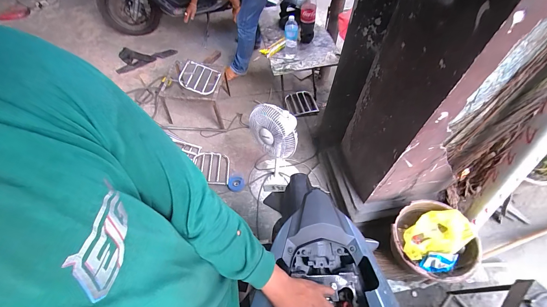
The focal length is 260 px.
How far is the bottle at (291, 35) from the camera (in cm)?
155.0
